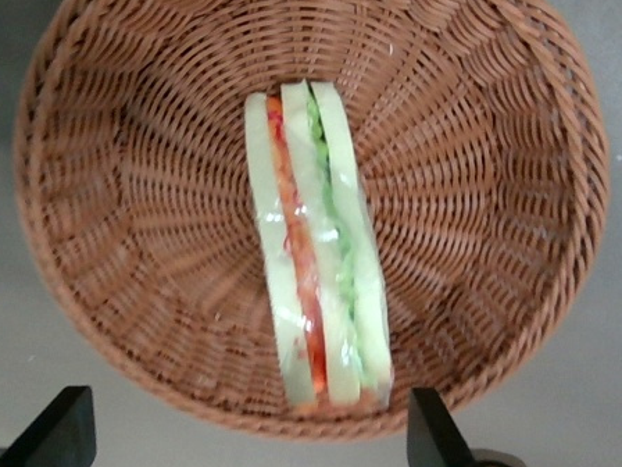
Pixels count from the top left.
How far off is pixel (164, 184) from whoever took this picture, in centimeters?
The estimated depth of pixel (164, 184) from the camera is 30.9 centimeters.
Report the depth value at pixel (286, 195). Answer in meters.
In camera coordinates, pixel (286, 195) has a depth of 0.248 meters.
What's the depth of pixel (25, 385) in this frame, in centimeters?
The camera is separated from pixel (25, 385) by 40.1 centimeters.
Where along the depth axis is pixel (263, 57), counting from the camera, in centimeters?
The z-distance from the camera to pixel (263, 57) is 27.5 centimeters.
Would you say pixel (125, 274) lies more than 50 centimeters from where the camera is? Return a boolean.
False
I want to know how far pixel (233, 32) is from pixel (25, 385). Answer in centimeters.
The distance from pixel (233, 32) to pixel (25, 385) is 30.9 centimeters.
